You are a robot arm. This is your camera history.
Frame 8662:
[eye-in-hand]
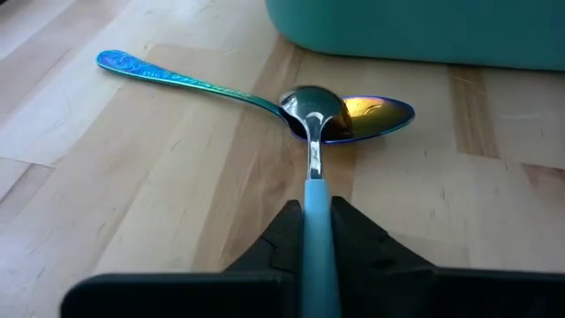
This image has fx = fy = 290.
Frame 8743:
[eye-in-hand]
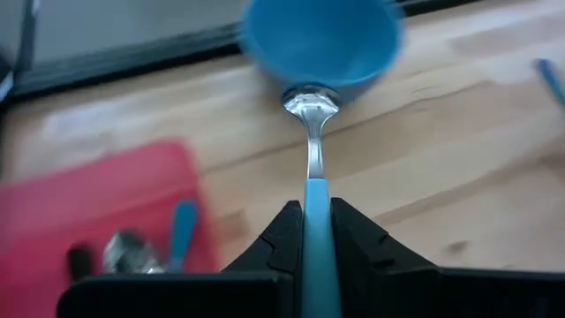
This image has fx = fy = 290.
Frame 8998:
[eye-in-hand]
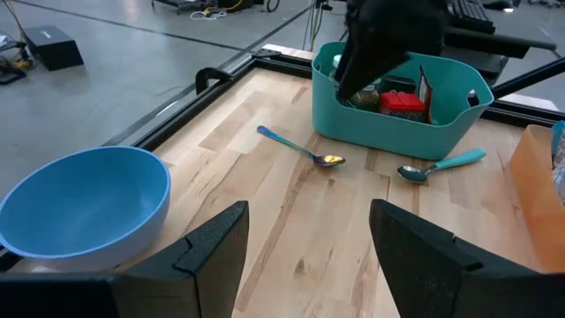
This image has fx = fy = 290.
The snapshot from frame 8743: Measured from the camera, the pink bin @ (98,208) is 9.6 inches away.
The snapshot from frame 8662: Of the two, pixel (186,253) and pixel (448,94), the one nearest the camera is pixel (186,253).
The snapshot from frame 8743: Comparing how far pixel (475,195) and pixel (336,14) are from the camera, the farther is pixel (336,14).
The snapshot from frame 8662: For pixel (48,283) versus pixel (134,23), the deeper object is pixel (134,23).
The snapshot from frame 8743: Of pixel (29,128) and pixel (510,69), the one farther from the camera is pixel (510,69).
